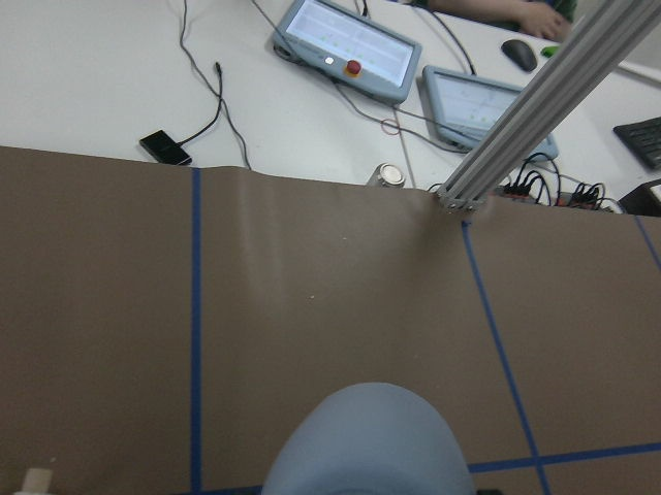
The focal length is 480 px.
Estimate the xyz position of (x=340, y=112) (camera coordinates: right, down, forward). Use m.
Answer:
(0.019, -0.264, 0.925)

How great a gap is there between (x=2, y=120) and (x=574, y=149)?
112.7 centimetres

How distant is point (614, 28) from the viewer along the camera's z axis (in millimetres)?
465

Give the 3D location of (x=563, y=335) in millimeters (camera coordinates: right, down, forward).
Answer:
(336, 125, 692)

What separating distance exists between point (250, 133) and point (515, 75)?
747 millimetres

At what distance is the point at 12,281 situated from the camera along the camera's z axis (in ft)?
1.631

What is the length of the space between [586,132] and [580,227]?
47.8 centimetres

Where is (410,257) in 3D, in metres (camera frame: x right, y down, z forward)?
(0.112, 0.011, 0.674)

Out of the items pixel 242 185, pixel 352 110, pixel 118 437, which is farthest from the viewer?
pixel 352 110

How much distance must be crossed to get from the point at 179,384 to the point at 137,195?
240 mm

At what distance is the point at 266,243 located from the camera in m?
0.612

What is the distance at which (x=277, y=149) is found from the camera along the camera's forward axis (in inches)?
32.79

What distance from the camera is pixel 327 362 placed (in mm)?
560

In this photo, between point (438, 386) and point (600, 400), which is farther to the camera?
point (600, 400)

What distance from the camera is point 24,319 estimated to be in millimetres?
483

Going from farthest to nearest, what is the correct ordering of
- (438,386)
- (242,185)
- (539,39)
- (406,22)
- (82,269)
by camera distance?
(539,39), (406,22), (242,185), (438,386), (82,269)

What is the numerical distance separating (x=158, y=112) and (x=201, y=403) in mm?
499

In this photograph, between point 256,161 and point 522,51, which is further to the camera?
point 522,51

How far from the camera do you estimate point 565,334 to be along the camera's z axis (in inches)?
27.31

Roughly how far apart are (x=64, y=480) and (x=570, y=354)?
0.635m

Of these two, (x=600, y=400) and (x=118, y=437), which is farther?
(x=600, y=400)

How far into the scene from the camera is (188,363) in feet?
1.679

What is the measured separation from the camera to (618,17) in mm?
456
